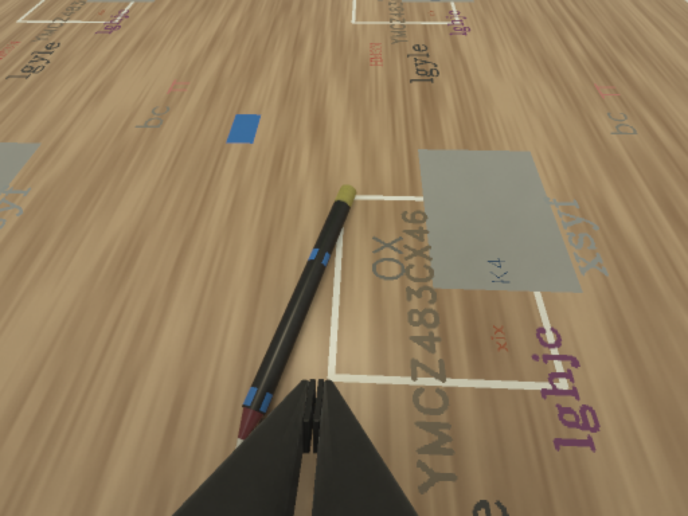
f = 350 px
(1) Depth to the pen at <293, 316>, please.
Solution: 0.131 m
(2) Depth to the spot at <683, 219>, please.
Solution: 0.165 m
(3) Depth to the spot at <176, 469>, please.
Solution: 0.112 m
